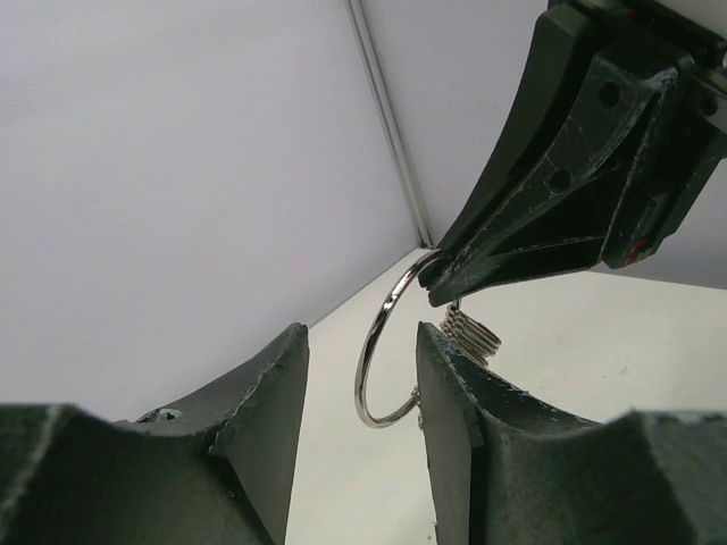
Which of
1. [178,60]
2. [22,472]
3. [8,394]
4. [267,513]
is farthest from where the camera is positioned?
[178,60]

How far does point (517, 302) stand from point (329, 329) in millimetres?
345

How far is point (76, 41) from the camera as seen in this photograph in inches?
23.71

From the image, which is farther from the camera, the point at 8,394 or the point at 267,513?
the point at 8,394

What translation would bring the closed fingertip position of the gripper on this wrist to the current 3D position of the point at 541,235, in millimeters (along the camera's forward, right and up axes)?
(44, 77, 36)

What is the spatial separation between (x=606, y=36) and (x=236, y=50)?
2.396ft

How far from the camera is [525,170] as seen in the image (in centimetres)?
17.6

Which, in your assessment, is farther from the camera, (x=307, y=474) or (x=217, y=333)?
(x=217, y=333)

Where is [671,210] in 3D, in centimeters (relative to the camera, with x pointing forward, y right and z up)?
(16.9, 11.8, 2.6)

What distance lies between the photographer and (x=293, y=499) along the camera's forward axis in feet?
1.775

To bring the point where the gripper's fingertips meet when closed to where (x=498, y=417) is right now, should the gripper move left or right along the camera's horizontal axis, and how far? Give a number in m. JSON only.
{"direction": "right", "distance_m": 0.022}

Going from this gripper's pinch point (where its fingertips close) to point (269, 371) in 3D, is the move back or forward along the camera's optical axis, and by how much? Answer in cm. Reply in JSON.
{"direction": "back", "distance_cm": 5.1}

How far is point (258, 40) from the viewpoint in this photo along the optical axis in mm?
760

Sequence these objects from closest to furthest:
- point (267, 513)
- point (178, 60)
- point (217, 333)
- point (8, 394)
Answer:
point (267, 513) → point (8, 394) → point (178, 60) → point (217, 333)

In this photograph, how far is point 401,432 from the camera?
0.577 m

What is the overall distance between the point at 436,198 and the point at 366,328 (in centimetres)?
35.8

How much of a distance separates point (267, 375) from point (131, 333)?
0.701m

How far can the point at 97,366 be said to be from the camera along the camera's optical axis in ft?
2.220

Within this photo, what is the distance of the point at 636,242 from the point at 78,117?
70.2 cm

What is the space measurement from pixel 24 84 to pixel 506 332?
2.446 ft

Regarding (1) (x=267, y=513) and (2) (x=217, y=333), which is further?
(2) (x=217, y=333)

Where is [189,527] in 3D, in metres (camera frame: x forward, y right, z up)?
(0.056, -0.022, -0.032)

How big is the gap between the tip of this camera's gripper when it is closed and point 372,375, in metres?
0.564

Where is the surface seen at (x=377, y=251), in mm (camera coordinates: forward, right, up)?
(1004, 31, 57)

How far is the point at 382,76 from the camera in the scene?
0.917 metres

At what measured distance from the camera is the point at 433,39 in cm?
79.1

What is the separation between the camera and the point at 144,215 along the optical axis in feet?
2.263
